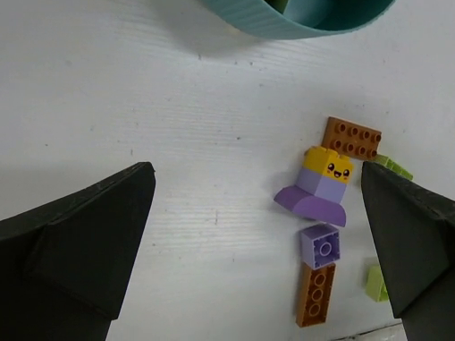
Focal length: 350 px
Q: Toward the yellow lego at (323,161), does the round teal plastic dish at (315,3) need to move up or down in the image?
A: down
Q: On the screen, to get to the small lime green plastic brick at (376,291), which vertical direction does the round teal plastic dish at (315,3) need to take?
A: down
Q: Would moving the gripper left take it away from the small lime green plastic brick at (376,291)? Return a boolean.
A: True
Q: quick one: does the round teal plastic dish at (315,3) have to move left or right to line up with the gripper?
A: left
